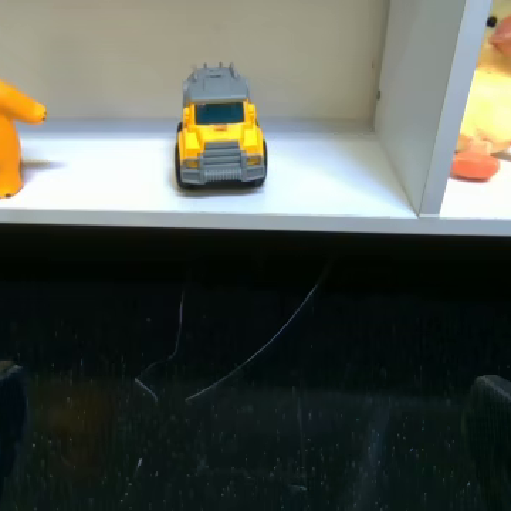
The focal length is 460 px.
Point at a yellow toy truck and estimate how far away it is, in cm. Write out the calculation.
Pixel: (220, 148)
Endpoints: (178, 126), (259, 125)
Size in the image = √((259 − 178)² + (126 − 125)²) = 81 px
Real size ≈ 5.5 cm
Distance = focal length × real size ÷ size in the image = 460 × 5.5 ÷ 81 = 31.2 cm
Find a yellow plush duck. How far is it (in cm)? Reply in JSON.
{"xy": [501, 100], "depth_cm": 32.4}
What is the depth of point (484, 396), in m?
0.092
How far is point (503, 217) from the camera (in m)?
0.281
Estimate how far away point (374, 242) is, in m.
0.432
